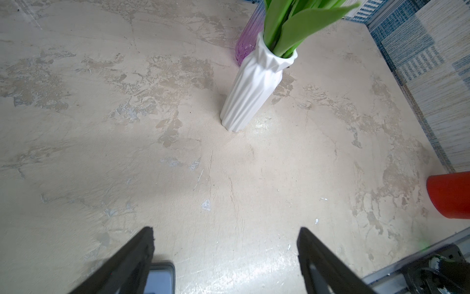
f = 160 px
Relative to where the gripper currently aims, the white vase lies 4.0 centimeters to the right and 6.2 centimeters up.
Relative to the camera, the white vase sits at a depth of 21.3 centimeters.
